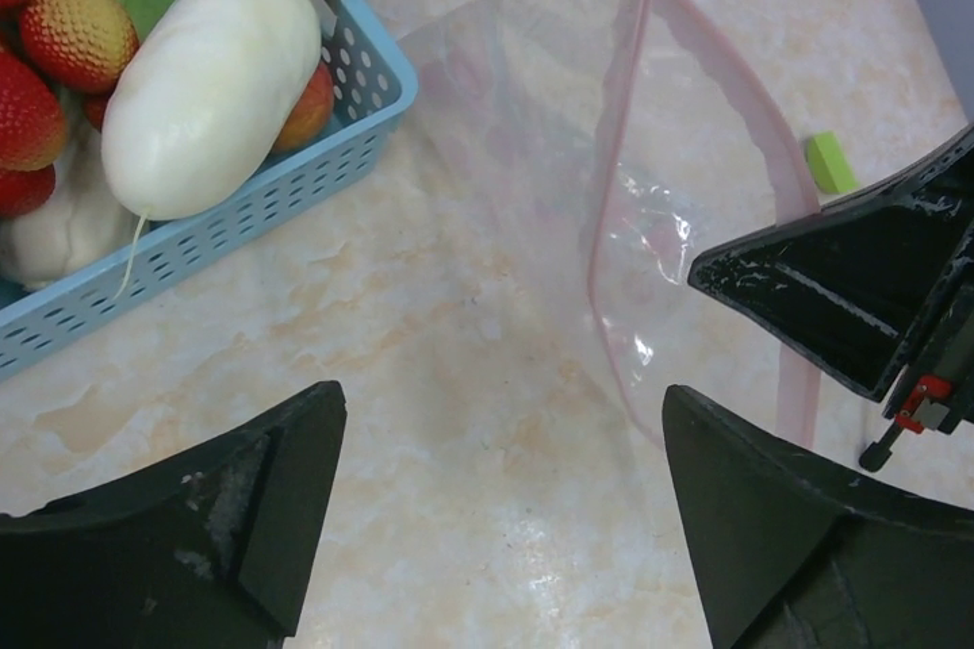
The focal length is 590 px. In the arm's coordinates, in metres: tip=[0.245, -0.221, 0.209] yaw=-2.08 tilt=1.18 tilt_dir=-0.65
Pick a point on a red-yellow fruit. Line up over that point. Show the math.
Red-yellow fruit: at (77, 33)
Where the gripper would land: (382, 453)
Offset right in the image ≈ -0.135 m
Offset up in the image ≈ 0.131 m
Image right, in the arm's axes = (cos(yaw), sin(yaw)) = (cos(-2.08), sin(-2.08)) = (-0.487, -0.873)
Image up, in the arm's axes = (-sin(yaw), cos(yaw)) = (0.873, -0.487)
Move = offset right × image right + offset up × image up = -0.135 × (-0.487, -0.873) + 0.131 × (0.873, -0.487) = (0.180, 0.054) m
Goal = tip + move = (0.245, -0.221) + (0.180, 0.054) = (0.425, -0.167) m
Distance to move = √(0.180² + 0.054²) = 0.188 m
Lined up already (within 0.02 m)? 0.188 ≥ 0.02, so no
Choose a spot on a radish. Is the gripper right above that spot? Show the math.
Radish: at (221, 68)
Where the gripper would land: (382, 453)
Offset right in the image ≈ -0.088 m
Offset up in the image ≈ 0.129 m
Image right, in the arm's axes = (cos(yaw), sin(yaw)) = (cos(-2.08), sin(-2.08)) = (-0.487, -0.873)
Image up, in the arm's axes = (-sin(yaw), cos(yaw)) = (0.873, -0.487)
Move = offset right × image right + offset up × image up = -0.088 × (-0.487, -0.873) + 0.129 × (0.873, -0.487) = (0.155, 0.014) m
Goal = tip + move = (0.245, -0.221) + (0.155, 0.014) = (0.400, -0.207) m
Distance to move = √(0.155² + 0.014²) = 0.156 m
Lined up (within 0.02 m)? 0.156 ≥ 0.02, so no
